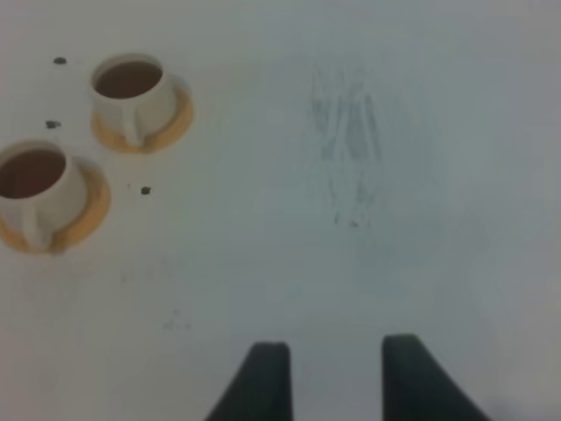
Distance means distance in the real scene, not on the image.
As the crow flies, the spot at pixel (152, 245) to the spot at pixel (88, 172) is 6.8 cm.
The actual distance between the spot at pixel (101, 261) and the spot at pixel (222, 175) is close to 8.7 cm.
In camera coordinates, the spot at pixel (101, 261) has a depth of 39.1 cm.
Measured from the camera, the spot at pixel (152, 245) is 39.6 cm away.
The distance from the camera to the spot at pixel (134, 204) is 41.4 cm.
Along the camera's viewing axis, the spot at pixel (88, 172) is 42.6 cm out.
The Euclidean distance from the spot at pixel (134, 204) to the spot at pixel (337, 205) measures 12.0 cm.
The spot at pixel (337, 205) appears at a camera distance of 40.5 cm.
